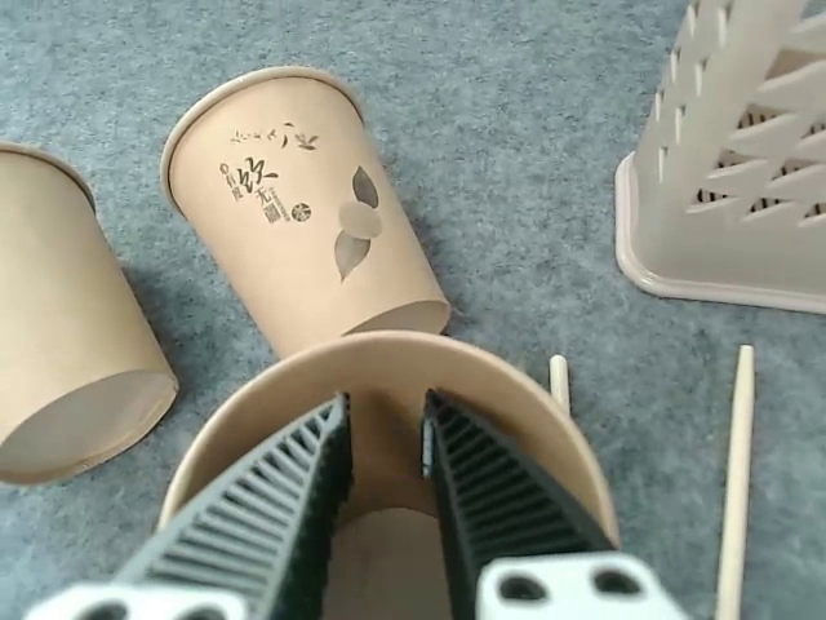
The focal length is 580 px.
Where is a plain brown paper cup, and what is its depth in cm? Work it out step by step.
Location: (271, 167)
Opposite edges: (217, 260), (390, 180)
Size in pixels = √((390 − 217)² + (260 − 180)²) = 191 px
Actual size ≈ 6.0 cm
Distance from the camera = focal length × actual size / size in pixels = 580 × 6.0 / 191 = 18.2 cm
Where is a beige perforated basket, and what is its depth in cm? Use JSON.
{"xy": [720, 186], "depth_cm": 17.0}
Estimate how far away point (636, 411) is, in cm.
19.8
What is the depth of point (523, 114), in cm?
26.8
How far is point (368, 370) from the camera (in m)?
0.13
